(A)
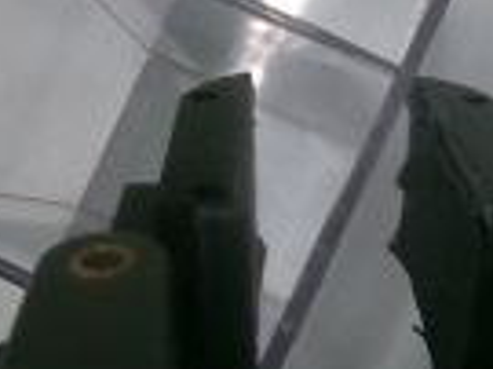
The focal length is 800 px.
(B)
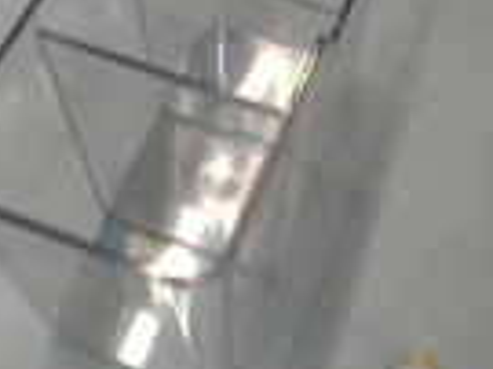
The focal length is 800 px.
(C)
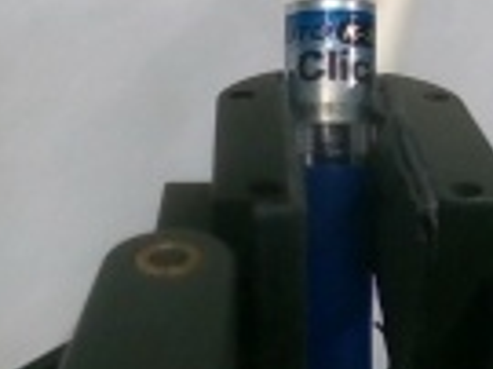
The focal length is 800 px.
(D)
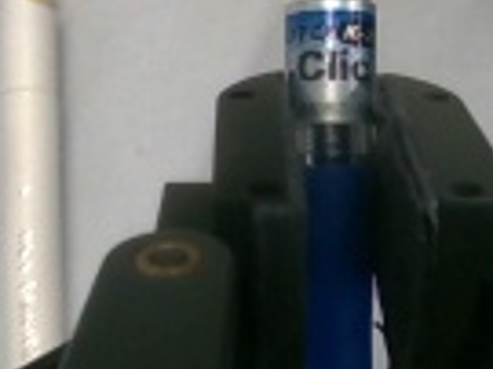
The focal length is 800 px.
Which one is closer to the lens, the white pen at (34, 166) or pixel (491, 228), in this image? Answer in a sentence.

It's pixel (491, 228).

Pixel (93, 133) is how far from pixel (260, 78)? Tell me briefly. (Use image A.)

approx 0.042 m

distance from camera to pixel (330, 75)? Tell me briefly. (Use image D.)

0.096 m.

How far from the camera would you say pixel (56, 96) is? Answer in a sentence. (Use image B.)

The camera is 0.196 m from pixel (56, 96).

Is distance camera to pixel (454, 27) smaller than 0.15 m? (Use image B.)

no

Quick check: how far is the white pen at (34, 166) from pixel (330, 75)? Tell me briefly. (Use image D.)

About 0.106 m.

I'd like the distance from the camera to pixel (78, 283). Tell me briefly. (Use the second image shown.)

0.172 m, roughly.

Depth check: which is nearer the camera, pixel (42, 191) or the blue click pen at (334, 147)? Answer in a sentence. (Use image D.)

That would be the blue click pen at (334, 147).

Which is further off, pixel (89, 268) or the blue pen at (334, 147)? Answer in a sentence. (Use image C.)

Pixel (89, 268) is more distant.

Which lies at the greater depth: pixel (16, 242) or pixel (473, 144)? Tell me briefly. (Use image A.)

Pixel (16, 242), I'd say.

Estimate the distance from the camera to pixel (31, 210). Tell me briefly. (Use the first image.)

0.190 m.

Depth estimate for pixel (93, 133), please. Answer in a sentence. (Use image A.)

It's 0.190 m away.

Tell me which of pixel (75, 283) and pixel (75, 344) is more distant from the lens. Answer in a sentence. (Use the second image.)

Pixel (75, 344) is deeper.

